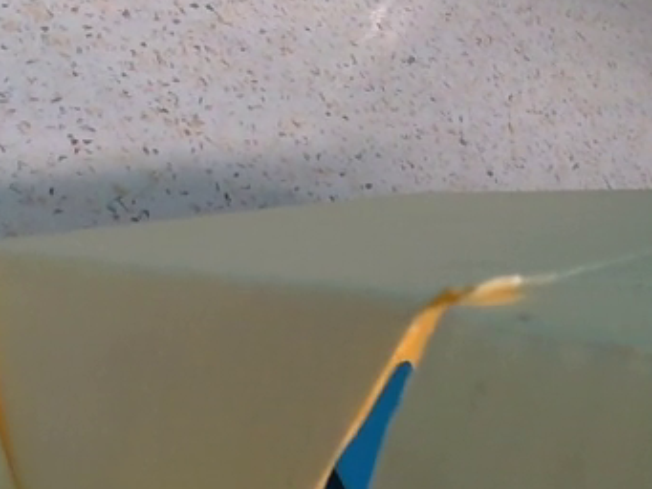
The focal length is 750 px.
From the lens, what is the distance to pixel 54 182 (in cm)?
19.4

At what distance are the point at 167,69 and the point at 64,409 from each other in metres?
0.166

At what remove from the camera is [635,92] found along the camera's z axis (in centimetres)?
48.8

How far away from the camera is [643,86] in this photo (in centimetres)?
50.1

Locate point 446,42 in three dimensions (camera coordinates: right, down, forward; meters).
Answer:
(0.056, -0.095, 0.374)

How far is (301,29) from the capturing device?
0.996 feet

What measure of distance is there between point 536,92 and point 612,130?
0.201ft

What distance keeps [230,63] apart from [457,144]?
11.1 centimetres

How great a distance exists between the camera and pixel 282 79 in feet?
0.917

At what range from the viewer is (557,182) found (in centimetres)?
36.5

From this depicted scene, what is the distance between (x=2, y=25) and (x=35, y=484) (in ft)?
0.504

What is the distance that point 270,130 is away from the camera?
10.21 inches

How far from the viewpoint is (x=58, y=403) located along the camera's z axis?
0.334 ft

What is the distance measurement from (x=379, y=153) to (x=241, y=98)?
61 millimetres

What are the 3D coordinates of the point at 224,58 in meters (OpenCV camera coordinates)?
(-0.036, -0.065, 0.266)

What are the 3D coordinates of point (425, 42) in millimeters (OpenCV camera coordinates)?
(44, -92, 361)

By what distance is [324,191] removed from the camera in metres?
0.260
